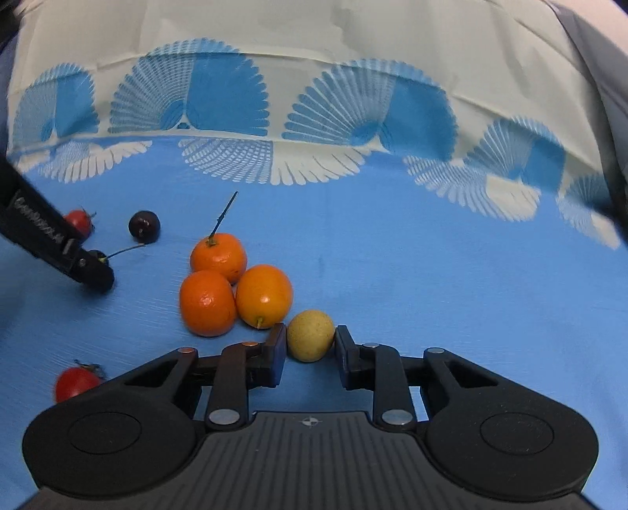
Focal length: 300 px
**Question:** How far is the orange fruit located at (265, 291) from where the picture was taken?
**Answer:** approximately 15.5 cm

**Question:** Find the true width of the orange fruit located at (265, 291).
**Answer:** approximately 3.2 cm

